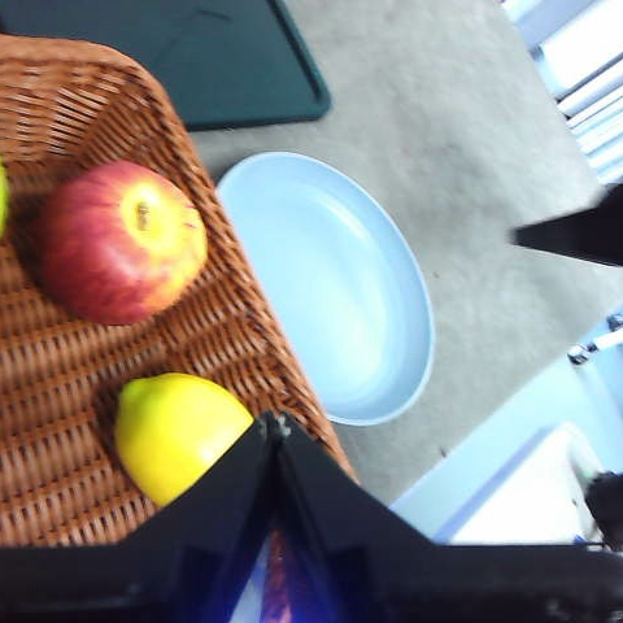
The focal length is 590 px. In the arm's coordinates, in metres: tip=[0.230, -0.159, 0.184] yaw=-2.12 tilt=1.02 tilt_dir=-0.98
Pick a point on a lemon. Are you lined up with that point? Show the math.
Lemon: pixel (177, 432)
Spot straight below the gripper: (53, 541)
Gap right in the picture ≈ 0.030 m
Gap up in the picture ≈ 0.039 m
Picture right, in the arm's axes = (cos(yaw), sin(yaw)) = (cos(-2.12), sin(-2.12)) = (-0.522, -0.853)
Picture up, in the arm's axes = (-sin(yaw), cos(yaw)) = (0.853, -0.522)
Move = gap right * picture right + gap up * picture up = 0.030 * (-0.522, -0.853) + 0.039 * (0.853, -0.522) = (0.018, -0.046) m
Goal = tip + move = (0.230, -0.159) + (0.018, -0.046) = (0.248, -0.205) m
Length of the move = sqrt(0.018^2 + (-0.046)^2) = 0.049 m
Lined up (within 0.02 m)? 0.049 >= 0.02, so no
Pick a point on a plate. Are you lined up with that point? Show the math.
Plate: pixel (330, 280)
Spot straight below the gripper: (53, 541)
Gap right in the picture ≈ 0.169 m
Gap up in the picture ≈ 0.197 m
Picture right, in the arm's axes = (cos(yaw), sin(yaw)) = (cos(-2.12), sin(-2.12)) = (-0.522, -0.853)
Picture up, in the arm's axes = (-sin(yaw), cos(yaw)) = (0.853, -0.522)
Move = gap right * picture right + gap up * picture up = 0.169 * (-0.522, -0.853) + 0.197 * (0.853, -0.522) = (0.080, -0.247) m
Goal = tip + move = (0.230, -0.159) + (0.080, -0.247) = (0.310, -0.406) m
Length of the move = sqrt(0.080^2 + (-0.247)^2) = 0.260 m
Lined up (within 0.02 m)? 0.260 >= 0.02, so no
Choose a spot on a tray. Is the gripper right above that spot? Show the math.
Tray: pixel (161, 59)
Spot straight below the gripper: (53, 541)
Gap right in the picture ≈ 0.014 m
Gap up in the picture ≈ 0.317 m
Picture right, in the arm's axes = (cos(yaw), sin(yaw)) = (cos(-2.12), sin(-2.12)) = (-0.522, -0.853)
Picture up, in the arm's axes = (-sin(yaw), cos(yaw)) = (0.853, -0.522)
Move = gap right * picture right + gap up * picture up = 0.014 * (-0.522, -0.853) + 0.317 * (0.853, -0.522) = (0.263, -0.177) m
Goal = tip + move = (0.230, -0.159) + (0.263, -0.177) = (0.493, -0.336) m
Length of the move = sqrt(0.263^2 + (-0.177)^2) = 0.317 m
Lined up (within 0.02 m)? 0.317 >= 0.02, so no
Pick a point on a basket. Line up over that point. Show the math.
Basket: pixel (20, 388)
Spot straight below the gripper: (53, 541)
Gap right in the picture ≈ -0.028 m
Gap up in the picture ≈ 0.063 m
Picture right, in the arm's axes = (cos(yaw), sin(yaw)) = (cos(-2.12), sin(-2.12)) = (-0.522, -0.853)
Picture up, in the arm's axes = (-sin(yaw), cos(yaw)) = (0.853, -0.522)
Move = gap right * picture right + gap up * picture up = -0.028 * (-0.522, -0.853) + 0.063 * (0.853, -0.522) = (0.068, -0.009) m
Goal = tip + move = (0.230, -0.159) + (0.068, -0.009) = (0.298, -0.168) m
Length of the move = sqrt(0.068^2 + (-0.009)^2) = 0.069 m
Lined up before moving (within 0.02 m)? 0.069 >= 0.02, so no
